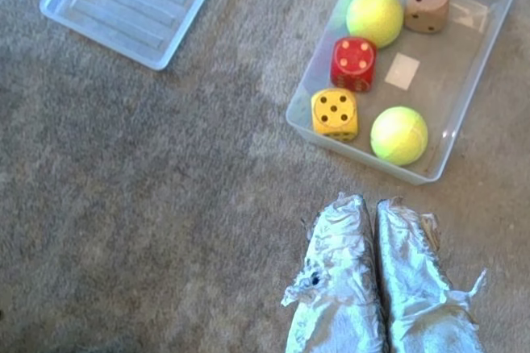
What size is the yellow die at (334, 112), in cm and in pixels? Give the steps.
Actual size ≈ 5.8 cm
Edge pixels: (334, 88), (334, 138)
Size in pixels = 138 − 88 = 50 px
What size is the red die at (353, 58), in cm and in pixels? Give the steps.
Actual size ≈ 6.0 cm
Edge pixels: (349, 90), (356, 37)
Size in pixels = √((356 − 349)² + (90 − 37)²) = 53 px
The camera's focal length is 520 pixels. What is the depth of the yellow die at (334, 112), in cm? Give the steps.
Depth = focal length × actual size / size in pixels = 520 × 5.8 / 50 = 60.3 cm
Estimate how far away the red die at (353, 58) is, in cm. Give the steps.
Depth = focal length × actual size / size in pixels = 520 × 6.0 / 53 = 58.9 cm
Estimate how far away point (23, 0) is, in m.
0.679
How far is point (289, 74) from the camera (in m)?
0.657
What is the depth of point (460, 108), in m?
0.608
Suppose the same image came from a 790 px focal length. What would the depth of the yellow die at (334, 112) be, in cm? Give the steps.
Depth = focal length × actual size / size in pixels = 790 × 5.8 / 50 = 91.6 cm
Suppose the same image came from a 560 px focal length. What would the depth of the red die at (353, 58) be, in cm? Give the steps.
Depth = focal length × actual size / size in pixels = 560 × 6.0 / 53 = 63.4 cm
